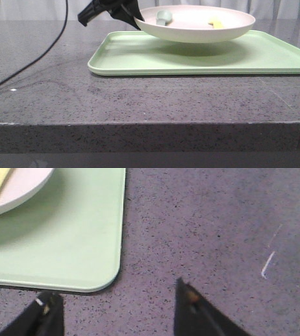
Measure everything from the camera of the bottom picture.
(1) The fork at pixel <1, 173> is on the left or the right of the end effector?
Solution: Confirmed: left.
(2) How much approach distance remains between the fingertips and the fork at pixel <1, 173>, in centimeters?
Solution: Looks like 32.3 centimeters.
